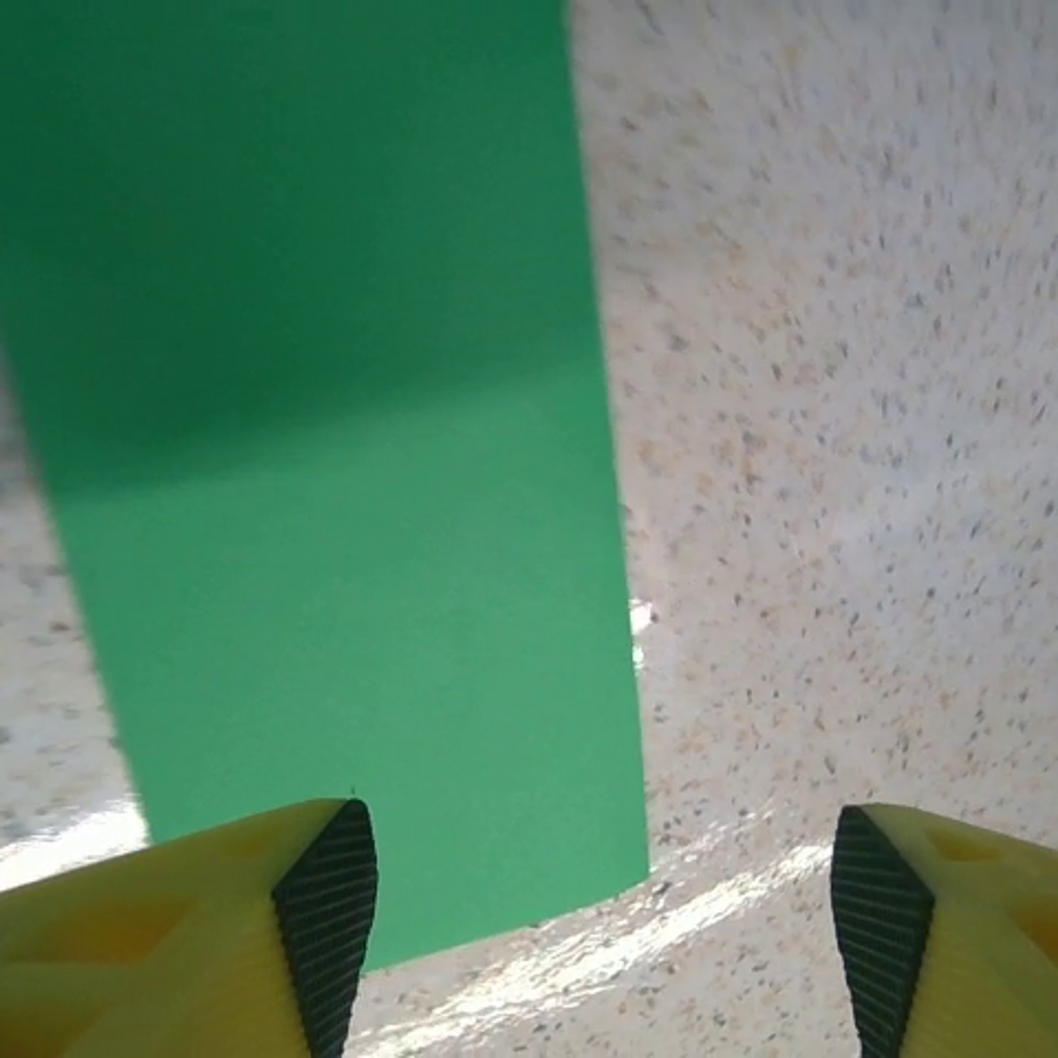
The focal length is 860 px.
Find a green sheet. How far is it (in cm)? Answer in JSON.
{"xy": [278, 232], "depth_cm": 13.9}
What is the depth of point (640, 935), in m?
0.211
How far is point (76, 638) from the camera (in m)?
0.141
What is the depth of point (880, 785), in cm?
23.7
